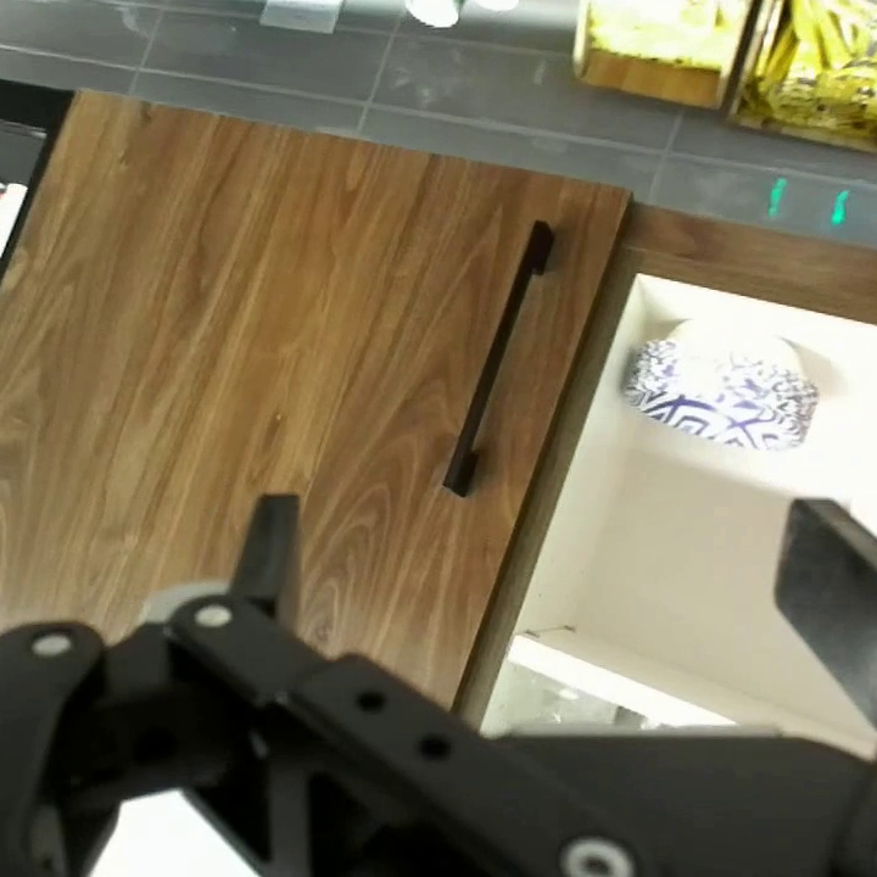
[request] wondering how long the patterned bowl at (721, 390) is
[reply] 0.137 m
[request] What width must the gripper clear to close on the patterned bowl at (721, 390)?
[reply] 0.090 m
[request] If I'm looking through this camera, how far away is the shut door at (267, 317)?
[reply] 0.795 m
